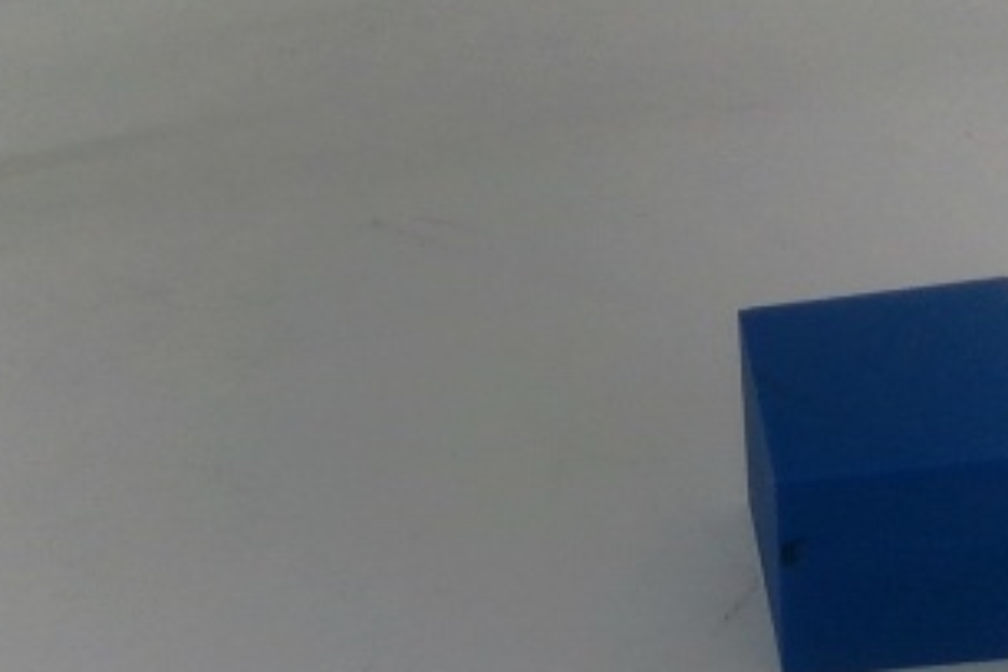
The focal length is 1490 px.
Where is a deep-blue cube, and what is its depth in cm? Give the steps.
Position in the image: (914, 429)
Opposite edges: (900, 291), (934, 662)
Size in pixels = √((934 - 900)² + (662 - 291)²) = 373 px
Actual size ≈ 6.9 cm
Depth = focal length × actual size / size in pixels = 1490 × 6.9 / 373 = 27.6 cm
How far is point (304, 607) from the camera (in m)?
0.316
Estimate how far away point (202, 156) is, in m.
0.483
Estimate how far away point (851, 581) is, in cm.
26.2
